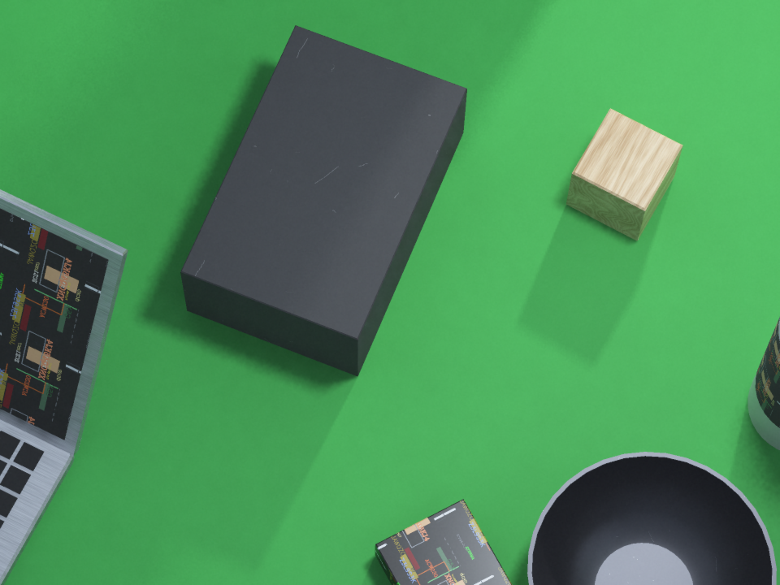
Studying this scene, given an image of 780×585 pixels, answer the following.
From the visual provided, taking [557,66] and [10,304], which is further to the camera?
[557,66]

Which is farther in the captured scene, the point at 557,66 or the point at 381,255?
the point at 557,66

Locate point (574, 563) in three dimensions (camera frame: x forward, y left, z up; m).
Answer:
(1.847, -0.129, -0.189)

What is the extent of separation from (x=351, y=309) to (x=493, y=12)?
0.301 metres

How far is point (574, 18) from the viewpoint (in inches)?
79.21

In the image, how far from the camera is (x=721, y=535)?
6.049 ft

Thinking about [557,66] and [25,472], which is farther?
[557,66]

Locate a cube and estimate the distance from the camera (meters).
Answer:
(623,174), 1.901 meters

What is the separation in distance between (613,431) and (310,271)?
24.6cm

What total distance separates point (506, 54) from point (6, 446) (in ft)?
1.566

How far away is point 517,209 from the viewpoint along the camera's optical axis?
1955mm

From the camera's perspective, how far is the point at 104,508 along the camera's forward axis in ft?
6.133

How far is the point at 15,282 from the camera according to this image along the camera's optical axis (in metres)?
1.806

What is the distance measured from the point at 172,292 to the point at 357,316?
0.535ft

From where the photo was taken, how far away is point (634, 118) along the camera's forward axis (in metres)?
1.983

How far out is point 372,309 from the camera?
1.849 m

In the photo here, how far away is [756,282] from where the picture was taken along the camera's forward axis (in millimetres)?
1936

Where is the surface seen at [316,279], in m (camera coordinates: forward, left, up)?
(1.850, 0.051, 0.009)
